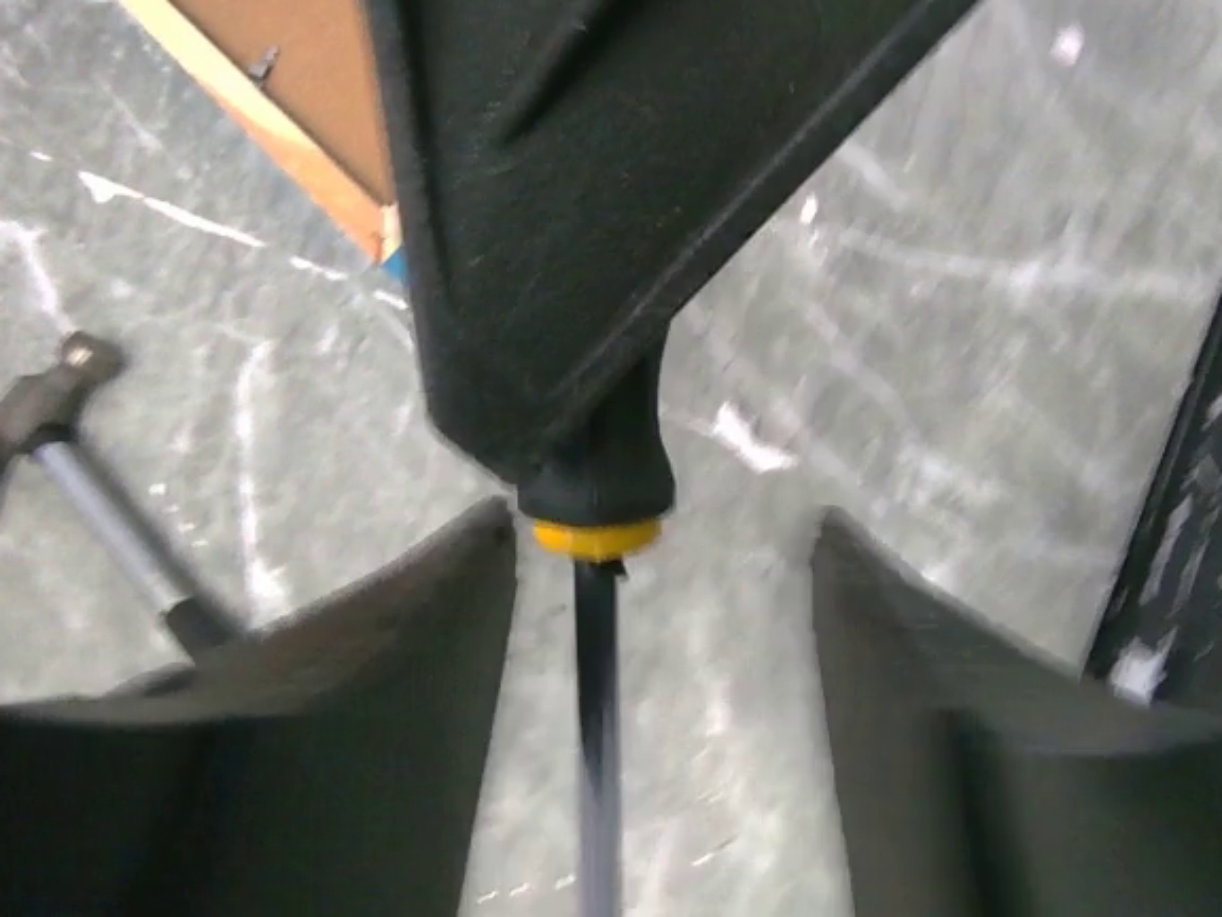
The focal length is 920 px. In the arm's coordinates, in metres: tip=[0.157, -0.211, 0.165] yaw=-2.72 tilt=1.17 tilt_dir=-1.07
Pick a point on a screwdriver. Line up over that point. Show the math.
Screwdriver: pixel (595, 502)
Spot straight below the gripper: (664, 520)
Error right in the picture: about 0.001 m
Error up in the picture: about -0.005 m
Picture right, in the arm's axes = (cos(yaw), sin(yaw)) = (cos(-2.72), sin(-2.72)) = (-0.912, -0.409)
Picture up, in the arm's axes = (-sin(yaw), cos(yaw)) = (0.409, -0.912)
Move = error right * picture right + error up * picture up = 0.001 * (-0.912, -0.409) + (-0.005) * (0.409, -0.912) = (-0.003, 0.004) m
New position = tip + move = (0.157, -0.211) + (-0.003, 0.004) = (0.154, -0.207) m
Distance to move = sqrt((-0.003)^2 + 0.004^2) = 0.005 m
Lined up to begin with (within 0.02 m)? 0.005 < 0.02, so yes
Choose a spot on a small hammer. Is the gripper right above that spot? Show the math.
Small hammer: pixel (32, 423)
Spot straight below the gripper: (664, 520)
Error right in the picture: about -0.276 m
Error up in the picture: about 0.062 m
Picture right, in the arm's axes = (cos(yaw), sin(yaw)) = (cos(-2.72), sin(-2.72)) = (-0.912, -0.409)
Picture up, in the arm's axes = (-sin(yaw), cos(yaw)) = (0.409, -0.912)
Move = error right * picture right + error up * picture up = -0.276 * (-0.912, -0.409) + 0.062 * (0.409, -0.912) = (0.277, 0.056) m
New position = tip + move = (0.157, -0.211) + (0.277, 0.056) = (0.434, -0.155) m
Distance to move = sqrt(0.277^2 + 0.056^2) = 0.283 m
Lined up (within 0.02 m)? 0.283 >= 0.02, so no
